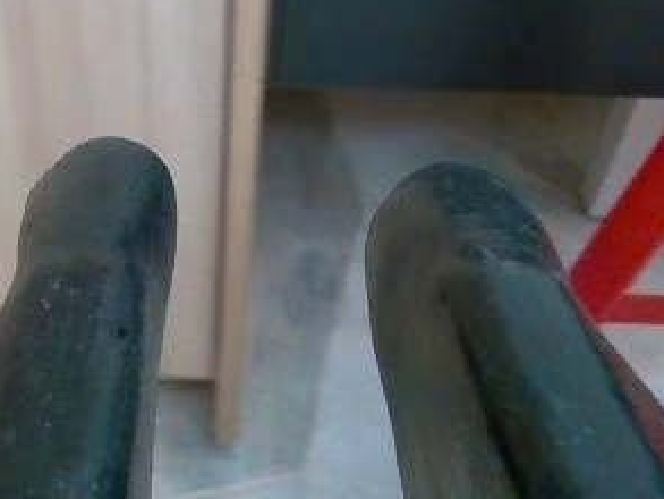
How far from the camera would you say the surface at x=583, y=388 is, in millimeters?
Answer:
~67 mm
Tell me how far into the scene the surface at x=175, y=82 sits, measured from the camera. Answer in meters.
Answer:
~0.469 m
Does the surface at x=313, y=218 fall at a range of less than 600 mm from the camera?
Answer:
no
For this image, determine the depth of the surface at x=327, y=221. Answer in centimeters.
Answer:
~92.1 cm
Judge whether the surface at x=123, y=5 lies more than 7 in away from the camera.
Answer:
yes
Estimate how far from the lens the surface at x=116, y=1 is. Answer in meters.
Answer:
~0.430 m
